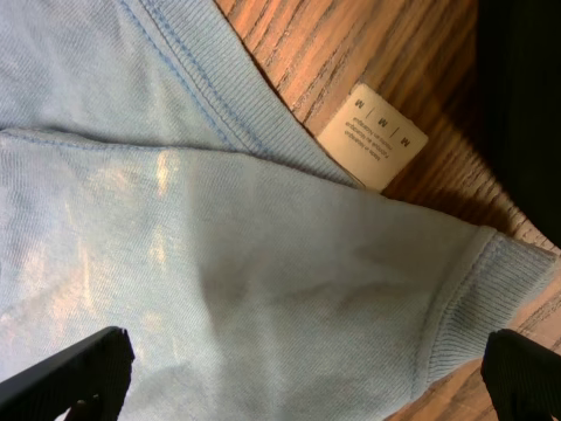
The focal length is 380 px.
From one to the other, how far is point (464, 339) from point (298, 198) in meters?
0.067

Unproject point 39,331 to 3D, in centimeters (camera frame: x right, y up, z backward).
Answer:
(-10.2, -5.1, -16.7)

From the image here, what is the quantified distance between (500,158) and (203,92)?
8.9 centimetres

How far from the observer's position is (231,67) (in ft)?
0.373

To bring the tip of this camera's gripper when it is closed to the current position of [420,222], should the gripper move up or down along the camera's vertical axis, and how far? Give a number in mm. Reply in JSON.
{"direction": "up", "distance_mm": 31}

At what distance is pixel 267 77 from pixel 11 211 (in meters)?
0.112

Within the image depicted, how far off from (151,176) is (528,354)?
0.116 m

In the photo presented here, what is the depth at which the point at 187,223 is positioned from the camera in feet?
0.433

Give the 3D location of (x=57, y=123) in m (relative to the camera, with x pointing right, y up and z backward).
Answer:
(-0.076, 0.030, -0.134)

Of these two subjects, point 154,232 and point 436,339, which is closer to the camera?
point 436,339

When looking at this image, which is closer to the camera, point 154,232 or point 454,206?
point 454,206

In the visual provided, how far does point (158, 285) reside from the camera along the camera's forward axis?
0.476 ft

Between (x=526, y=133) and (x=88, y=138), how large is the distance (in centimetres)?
13.6

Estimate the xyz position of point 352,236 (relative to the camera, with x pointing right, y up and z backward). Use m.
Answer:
(0.023, -0.008, -0.117)

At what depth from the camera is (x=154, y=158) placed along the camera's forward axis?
0.127 meters

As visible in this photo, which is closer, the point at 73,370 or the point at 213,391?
the point at 73,370

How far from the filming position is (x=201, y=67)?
116 mm

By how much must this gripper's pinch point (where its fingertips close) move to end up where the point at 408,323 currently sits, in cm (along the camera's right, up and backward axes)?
(3.4, -0.2, -2.4)

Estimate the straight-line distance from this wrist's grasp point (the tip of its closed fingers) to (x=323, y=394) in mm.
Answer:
51

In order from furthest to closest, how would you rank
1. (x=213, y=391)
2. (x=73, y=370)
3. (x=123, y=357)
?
(x=213, y=391), (x=123, y=357), (x=73, y=370)

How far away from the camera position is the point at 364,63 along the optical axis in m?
0.106

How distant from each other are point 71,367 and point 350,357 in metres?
0.084

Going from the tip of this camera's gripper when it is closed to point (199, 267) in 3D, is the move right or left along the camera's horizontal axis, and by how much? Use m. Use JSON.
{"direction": "left", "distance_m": 0.035}

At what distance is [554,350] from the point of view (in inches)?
4.62

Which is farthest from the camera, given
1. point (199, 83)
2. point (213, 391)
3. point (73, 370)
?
point (213, 391)

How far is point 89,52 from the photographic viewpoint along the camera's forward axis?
12.3 centimetres

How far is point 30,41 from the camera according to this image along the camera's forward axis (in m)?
0.126
